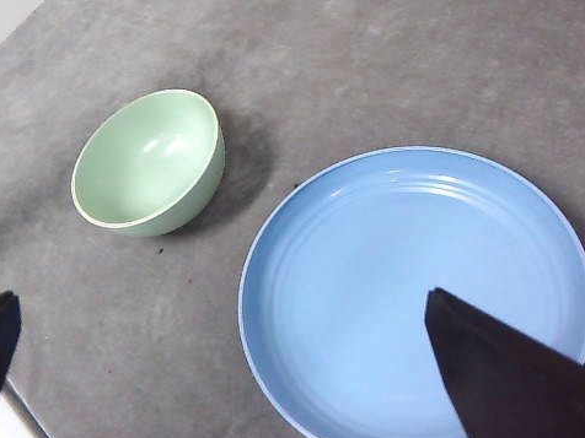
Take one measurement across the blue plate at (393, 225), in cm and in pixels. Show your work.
True size ≈ 19.6 cm
Opposite edges: (283, 416), (535, 188)
Size in pixels = √((535 − 283)² + (416 − 188)²) = 340 px
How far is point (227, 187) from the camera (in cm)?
45.7
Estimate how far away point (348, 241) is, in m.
0.376
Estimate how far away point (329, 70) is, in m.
0.482
